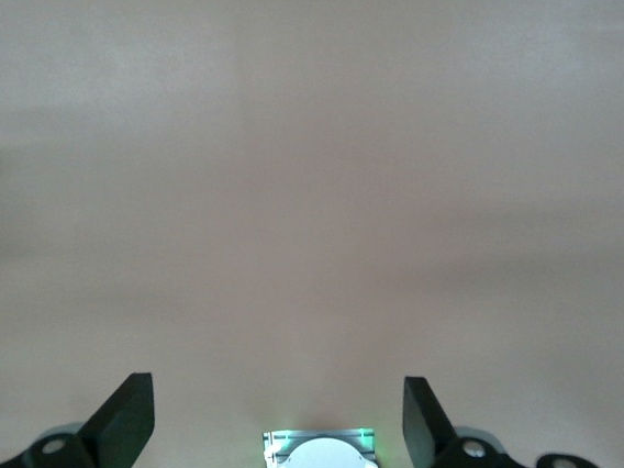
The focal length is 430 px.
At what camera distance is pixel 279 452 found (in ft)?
2.52

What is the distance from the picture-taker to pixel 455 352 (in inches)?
27.71

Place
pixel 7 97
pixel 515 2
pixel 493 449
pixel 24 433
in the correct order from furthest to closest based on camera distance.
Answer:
pixel 24 433
pixel 7 97
pixel 515 2
pixel 493 449

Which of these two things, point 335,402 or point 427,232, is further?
point 335,402

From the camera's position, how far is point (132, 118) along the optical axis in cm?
60.6

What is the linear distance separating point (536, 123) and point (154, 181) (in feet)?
1.84

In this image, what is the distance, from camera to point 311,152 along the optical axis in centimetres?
61.7

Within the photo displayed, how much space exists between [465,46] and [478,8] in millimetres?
50

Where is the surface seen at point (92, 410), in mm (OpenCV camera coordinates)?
(-388, 313, 749)

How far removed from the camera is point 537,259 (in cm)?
65.7

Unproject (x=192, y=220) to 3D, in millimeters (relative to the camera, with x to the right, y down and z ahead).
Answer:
(-182, -21, 649)

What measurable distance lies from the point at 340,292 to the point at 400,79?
12.99 inches

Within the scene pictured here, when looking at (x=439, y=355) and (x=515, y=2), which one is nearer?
(x=515, y=2)

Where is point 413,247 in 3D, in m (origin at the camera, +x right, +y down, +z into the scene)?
(0.156, 0.021, 0.654)

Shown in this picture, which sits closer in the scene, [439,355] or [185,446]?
[439,355]

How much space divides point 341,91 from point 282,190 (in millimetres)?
164

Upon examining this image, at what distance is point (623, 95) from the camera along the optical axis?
586 mm

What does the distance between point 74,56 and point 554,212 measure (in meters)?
0.73

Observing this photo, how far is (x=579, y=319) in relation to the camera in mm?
684

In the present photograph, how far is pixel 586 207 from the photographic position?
0.63 m

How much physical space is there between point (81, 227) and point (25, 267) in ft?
0.40

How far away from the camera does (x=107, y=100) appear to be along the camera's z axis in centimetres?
60.0

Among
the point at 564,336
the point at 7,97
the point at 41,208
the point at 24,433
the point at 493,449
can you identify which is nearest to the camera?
the point at 493,449
